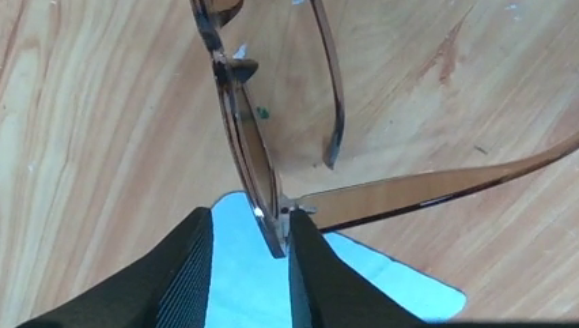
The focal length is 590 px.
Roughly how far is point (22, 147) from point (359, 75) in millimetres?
124

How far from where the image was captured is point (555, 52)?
0.207m

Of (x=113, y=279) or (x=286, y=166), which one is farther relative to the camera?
(x=286, y=166)

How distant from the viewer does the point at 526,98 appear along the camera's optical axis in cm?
21.8

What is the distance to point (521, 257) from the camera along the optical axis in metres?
0.276

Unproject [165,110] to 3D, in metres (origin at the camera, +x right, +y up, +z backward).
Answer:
(-0.044, 0.019, -0.206)

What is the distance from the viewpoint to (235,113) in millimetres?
209

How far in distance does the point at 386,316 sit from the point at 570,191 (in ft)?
0.649

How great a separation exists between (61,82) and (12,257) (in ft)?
0.305

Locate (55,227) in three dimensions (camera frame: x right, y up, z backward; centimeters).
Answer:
(-9.6, -2.6, -23.6)

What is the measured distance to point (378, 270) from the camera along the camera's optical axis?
0.271 metres

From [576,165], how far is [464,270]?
70 millimetres

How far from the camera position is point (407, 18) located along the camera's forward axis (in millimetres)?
192

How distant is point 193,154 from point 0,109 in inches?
2.72

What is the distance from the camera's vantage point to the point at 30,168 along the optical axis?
0.216 meters

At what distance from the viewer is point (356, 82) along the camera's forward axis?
206mm

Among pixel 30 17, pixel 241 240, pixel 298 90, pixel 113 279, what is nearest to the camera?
pixel 113 279

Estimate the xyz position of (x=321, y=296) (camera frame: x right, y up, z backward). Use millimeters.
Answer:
(5, -20, -91)

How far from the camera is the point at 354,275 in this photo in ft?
0.329

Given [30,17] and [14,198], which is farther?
[14,198]

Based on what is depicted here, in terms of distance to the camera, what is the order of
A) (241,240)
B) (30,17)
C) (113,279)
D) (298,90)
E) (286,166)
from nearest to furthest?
(113,279), (30,17), (298,90), (286,166), (241,240)

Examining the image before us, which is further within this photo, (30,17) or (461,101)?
(461,101)

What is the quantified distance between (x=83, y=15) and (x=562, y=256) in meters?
0.233
